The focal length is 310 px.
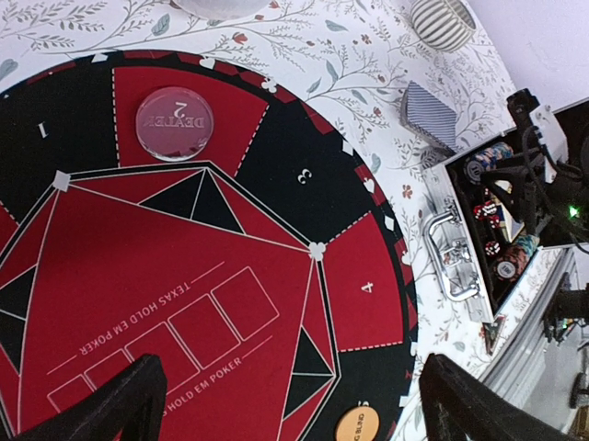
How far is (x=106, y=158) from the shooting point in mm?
197

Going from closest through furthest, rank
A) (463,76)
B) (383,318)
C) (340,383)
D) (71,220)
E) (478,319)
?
(71,220), (340,383), (383,318), (478,319), (463,76)

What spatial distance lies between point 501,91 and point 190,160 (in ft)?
2.046

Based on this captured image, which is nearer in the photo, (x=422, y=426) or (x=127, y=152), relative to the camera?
(x=127, y=152)

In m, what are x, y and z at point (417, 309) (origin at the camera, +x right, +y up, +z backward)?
(0.129, -0.095, -0.296)

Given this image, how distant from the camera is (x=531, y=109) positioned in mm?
236

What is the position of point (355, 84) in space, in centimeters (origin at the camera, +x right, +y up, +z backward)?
(7.0, 14.5, -31.7)

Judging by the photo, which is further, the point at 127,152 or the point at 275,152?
the point at 275,152

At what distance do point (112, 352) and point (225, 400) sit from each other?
88mm

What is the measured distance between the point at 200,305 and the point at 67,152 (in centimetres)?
14.8

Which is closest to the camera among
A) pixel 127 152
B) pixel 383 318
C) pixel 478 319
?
pixel 127 152

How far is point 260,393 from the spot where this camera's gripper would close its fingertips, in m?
0.149

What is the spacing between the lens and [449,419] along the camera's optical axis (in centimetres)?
7.5

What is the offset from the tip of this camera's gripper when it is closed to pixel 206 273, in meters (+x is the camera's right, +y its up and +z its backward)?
(-0.061, 0.011, -0.122)

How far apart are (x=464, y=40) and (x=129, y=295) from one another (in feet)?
1.691

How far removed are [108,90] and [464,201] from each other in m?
0.358

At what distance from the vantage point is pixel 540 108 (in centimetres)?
22.9

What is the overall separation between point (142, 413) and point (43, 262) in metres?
0.152

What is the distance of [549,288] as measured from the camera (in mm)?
481

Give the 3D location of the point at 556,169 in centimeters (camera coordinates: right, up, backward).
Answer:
(26.0, 4.6, -23.1)

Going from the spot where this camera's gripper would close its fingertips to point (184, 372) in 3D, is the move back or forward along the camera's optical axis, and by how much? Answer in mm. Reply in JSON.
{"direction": "forward", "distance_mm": 101}

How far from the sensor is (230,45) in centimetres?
25.9

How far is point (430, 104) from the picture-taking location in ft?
1.091

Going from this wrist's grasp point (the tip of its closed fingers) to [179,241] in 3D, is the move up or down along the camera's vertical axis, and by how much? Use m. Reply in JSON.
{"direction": "up", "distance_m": 0.034}

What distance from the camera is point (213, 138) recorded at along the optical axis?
236 millimetres

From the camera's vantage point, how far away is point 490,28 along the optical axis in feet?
1.968
